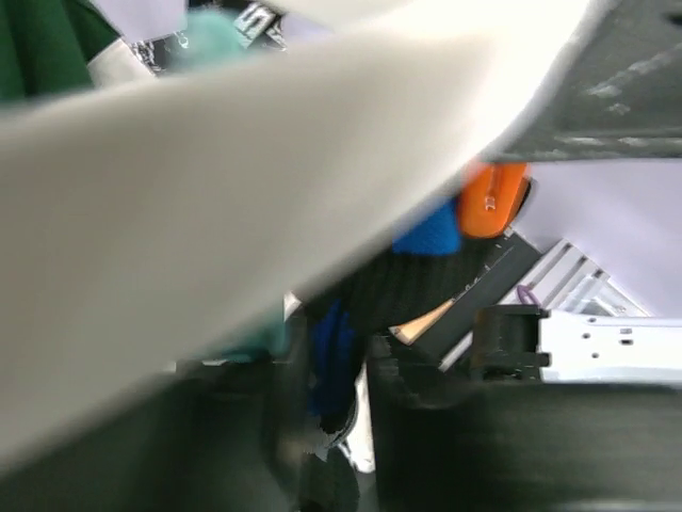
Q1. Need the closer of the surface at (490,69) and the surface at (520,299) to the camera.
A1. The surface at (490,69)

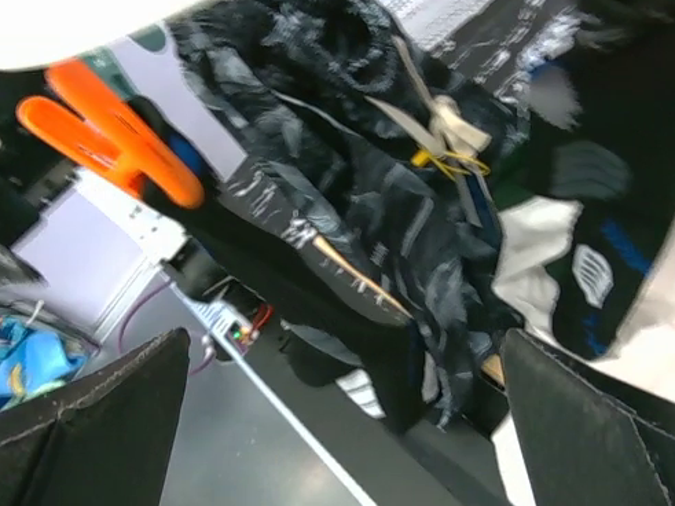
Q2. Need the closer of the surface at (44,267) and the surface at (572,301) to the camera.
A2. The surface at (572,301)

